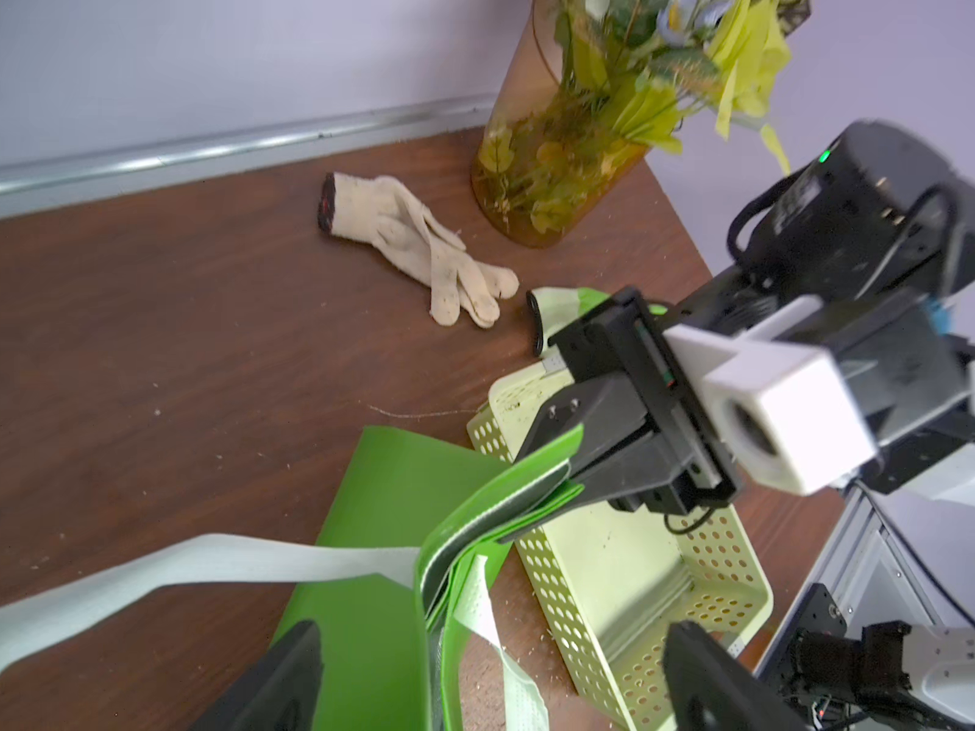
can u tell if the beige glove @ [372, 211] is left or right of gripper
left
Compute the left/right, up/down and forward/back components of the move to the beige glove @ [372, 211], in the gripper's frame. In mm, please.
116 mm left, 55 mm up and 381 mm forward
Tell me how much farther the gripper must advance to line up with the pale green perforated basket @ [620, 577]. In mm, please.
242 mm
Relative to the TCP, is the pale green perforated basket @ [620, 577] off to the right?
yes
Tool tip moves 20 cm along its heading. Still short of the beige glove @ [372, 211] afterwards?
yes
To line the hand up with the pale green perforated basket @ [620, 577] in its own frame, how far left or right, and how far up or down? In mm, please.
139 mm right and 269 mm down
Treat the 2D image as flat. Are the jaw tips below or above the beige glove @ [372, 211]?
below
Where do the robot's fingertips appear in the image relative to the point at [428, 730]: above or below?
above
